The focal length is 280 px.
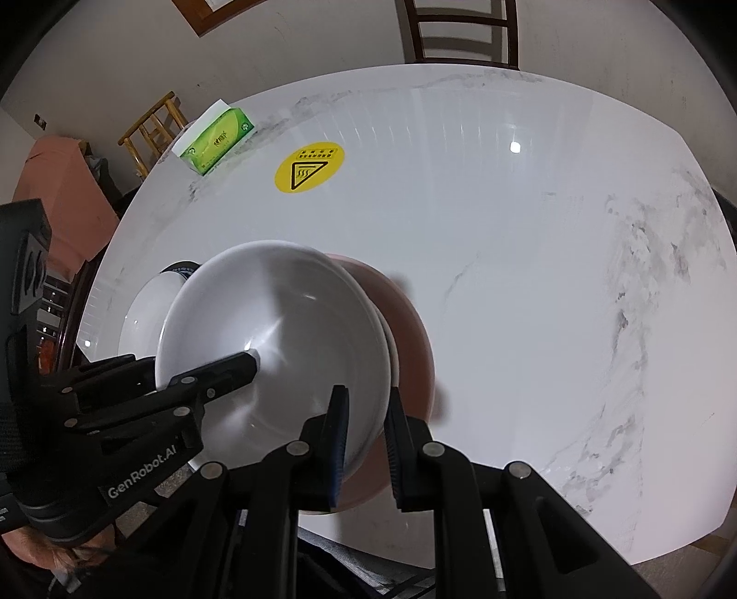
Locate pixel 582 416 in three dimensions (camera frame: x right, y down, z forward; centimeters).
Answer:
(17.2, 7.6, 16.3)

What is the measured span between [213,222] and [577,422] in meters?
0.472

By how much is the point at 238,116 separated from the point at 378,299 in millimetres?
483

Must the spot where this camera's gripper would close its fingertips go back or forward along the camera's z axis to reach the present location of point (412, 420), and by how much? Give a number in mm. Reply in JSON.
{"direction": "back", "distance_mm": 33}

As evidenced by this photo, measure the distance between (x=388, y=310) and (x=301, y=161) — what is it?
0.972ft

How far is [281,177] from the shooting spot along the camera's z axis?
1.089ft

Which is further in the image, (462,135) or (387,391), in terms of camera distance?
(462,135)

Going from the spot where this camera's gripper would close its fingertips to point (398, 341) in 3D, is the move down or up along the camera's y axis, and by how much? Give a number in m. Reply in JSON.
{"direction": "up", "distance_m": 0.025}

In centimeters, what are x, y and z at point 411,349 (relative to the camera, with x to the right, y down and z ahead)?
(2.4, 1.5, 13.7)

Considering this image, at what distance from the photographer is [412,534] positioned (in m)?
0.171

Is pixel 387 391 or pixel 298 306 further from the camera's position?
pixel 298 306

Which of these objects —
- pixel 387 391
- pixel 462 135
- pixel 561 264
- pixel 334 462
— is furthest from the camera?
pixel 462 135

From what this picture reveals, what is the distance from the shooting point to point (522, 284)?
0.686 feet

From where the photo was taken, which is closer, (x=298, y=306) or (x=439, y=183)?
(x=298, y=306)

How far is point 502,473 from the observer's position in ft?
0.222

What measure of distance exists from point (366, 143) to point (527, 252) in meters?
0.236

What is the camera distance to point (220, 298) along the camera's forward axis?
139 mm

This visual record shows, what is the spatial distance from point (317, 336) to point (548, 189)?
0.273 meters

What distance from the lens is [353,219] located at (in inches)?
10.78

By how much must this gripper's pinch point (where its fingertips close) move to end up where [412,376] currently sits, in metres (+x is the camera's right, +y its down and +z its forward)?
(0.023, -0.009, 0.004)

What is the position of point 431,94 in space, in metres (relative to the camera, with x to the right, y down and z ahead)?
(0.103, -0.342, 0.322)

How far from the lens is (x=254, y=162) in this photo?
367 millimetres

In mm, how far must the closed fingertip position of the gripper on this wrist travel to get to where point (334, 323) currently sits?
44

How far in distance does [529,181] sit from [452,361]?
8.21 inches

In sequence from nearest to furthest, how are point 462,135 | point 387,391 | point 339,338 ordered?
1. point 387,391
2. point 339,338
3. point 462,135

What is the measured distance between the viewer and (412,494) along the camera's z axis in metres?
0.064

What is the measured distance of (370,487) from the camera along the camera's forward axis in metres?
0.118
